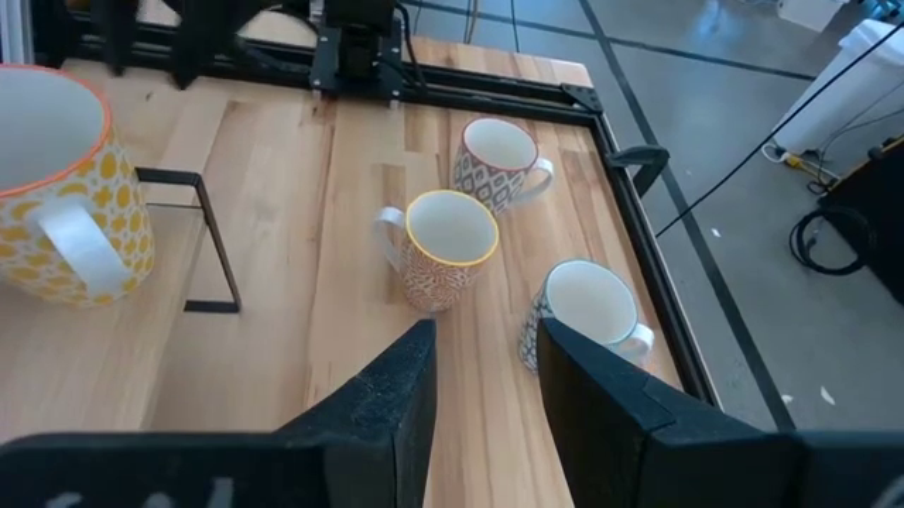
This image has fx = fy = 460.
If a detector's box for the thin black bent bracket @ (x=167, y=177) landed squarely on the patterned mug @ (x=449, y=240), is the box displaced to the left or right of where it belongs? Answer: Right
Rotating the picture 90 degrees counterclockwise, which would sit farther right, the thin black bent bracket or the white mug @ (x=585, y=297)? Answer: The white mug
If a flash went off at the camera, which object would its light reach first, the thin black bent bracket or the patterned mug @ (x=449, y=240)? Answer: The thin black bent bracket
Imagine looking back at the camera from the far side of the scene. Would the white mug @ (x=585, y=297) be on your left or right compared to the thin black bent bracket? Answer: Left
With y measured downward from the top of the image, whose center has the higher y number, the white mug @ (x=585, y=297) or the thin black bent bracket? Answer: The white mug
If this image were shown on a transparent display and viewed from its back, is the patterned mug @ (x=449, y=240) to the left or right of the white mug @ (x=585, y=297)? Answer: Right
